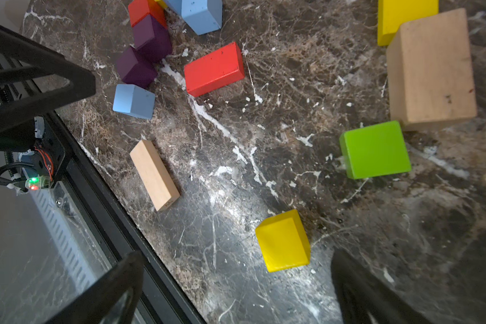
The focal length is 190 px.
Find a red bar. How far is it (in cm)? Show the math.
Position in the image: (217, 70)
Edges: (185, 81), (242, 58)
Span in pixels = sqrt((242 - 185)**2 + (81 - 58)**2) = 61 px
Actual span ~ 6.2 cm
Distance = focal length * actual span / span in pixels = 190 * 6.2 / 61 = 19.3 cm
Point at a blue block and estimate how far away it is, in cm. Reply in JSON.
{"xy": [133, 99], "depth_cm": 21.0}
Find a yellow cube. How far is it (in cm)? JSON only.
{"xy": [282, 237], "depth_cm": 13.5}
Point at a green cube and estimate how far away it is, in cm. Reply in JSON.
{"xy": [373, 147], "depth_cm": 11.9}
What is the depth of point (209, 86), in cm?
19.5
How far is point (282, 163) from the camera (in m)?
0.169
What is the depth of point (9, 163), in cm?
33.4
